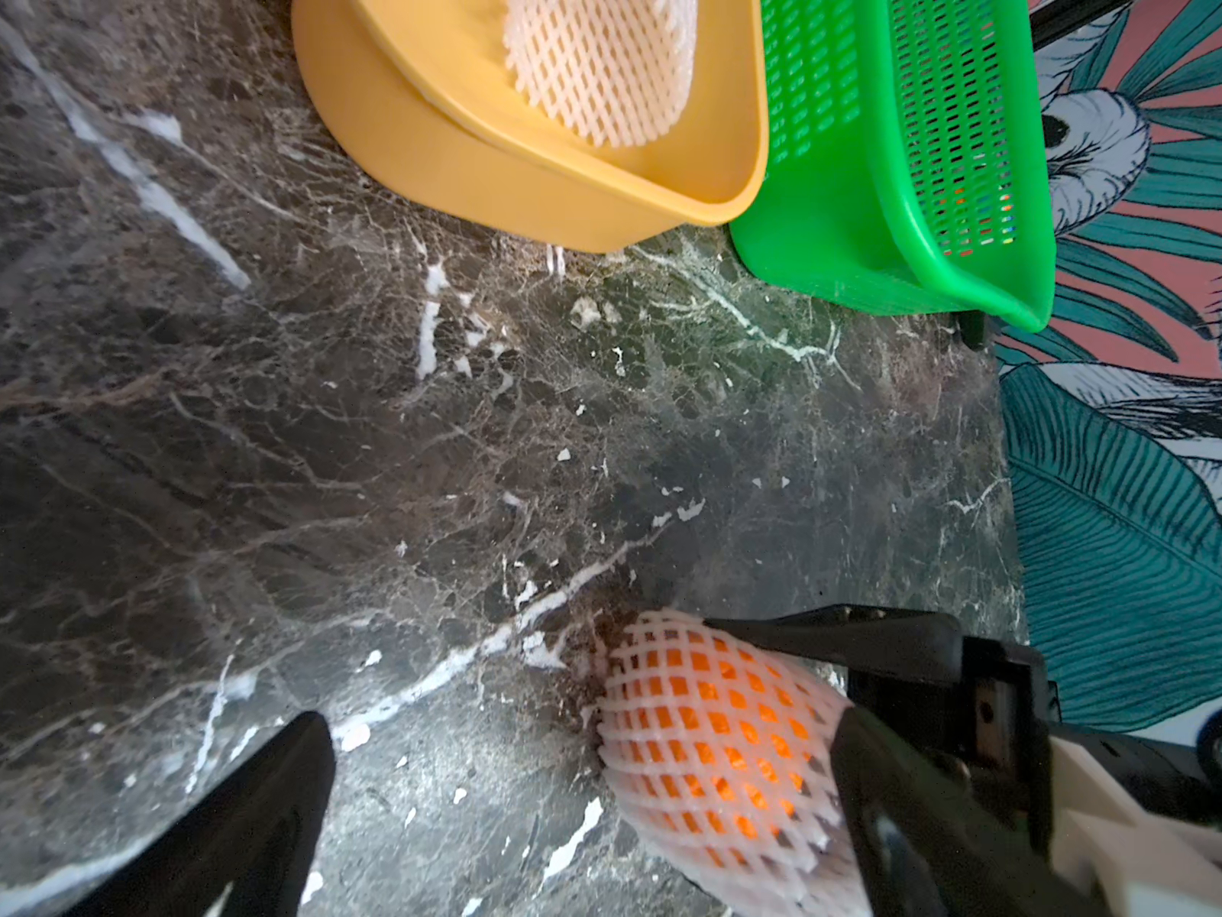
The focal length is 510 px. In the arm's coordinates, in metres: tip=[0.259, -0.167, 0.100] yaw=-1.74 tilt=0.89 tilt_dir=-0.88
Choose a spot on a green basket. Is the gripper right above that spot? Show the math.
Green basket: at (897, 218)
Where the gripper would land: (404, 652)
Offset right in the image ≈ 0.145 m
Offset up in the image ≈ 0.144 m
Image right, in the arm's axes = (cos(yaw), sin(yaw)) = (cos(-1.74), sin(-1.74)) = (-0.168, -0.986)
Image up, in the arm's axes = (-sin(yaw), cos(yaw)) = (0.986, -0.168)
Move = offset right × image right + offset up × image up = 0.145 × (-0.168, -0.986) + 0.144 × (0.986, -0.168) = (0.118, -0.167) m
Goal = tip + move = (0.259, -0.167) + (0.118, -0.167) = (0.377, -0.334) m
Length of the move = √(0.118² + (-0.167)²) = 0.204 m
Lined up (within 0.02 m)? 0.204 ≥ 0.02, so no
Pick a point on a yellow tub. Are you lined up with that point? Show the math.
Yellow tub: at (480, 163)
Where the gripper would land: (404, 652)
Offset right in the image ≈ -0.004 m
Offset up in the image ≈ 0.127 m
Image right, in the arm's axes = (cos(yaw), sin(yaw)) = (cos(-1.74), sin(-1.74)) = (-0.168, -0.986)
Image up, in the arm's axes = (-sin(yaw), cos(yaw)) = (0.986, -0.168)
Move = offset right × image right + offset up × image up = -0.004 × (-0.168, -0.986) + 0.127 × (0.986, -0.168) = (0.126, -0.017) m
Goal = tip + move = (0.259, -0.167) + (0.126, -0.017) = (0.385, -0.184) m
Length of the move = √(0.126² + (-0.017)²) = 0.127 m
Lined up (within 0.02 m)? 0.127 ≥ 0.02, so no
